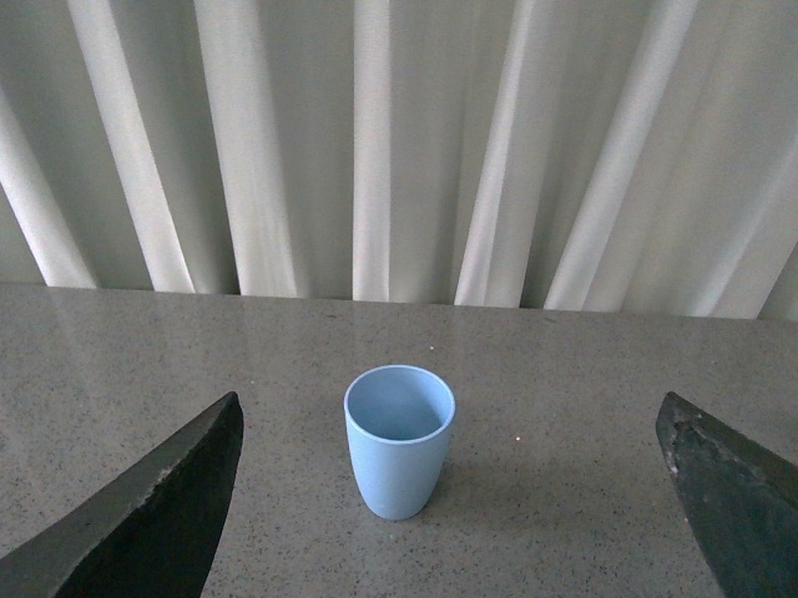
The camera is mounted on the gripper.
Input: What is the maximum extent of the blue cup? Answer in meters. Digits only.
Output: 0.116
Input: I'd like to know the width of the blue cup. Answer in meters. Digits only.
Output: 0.067
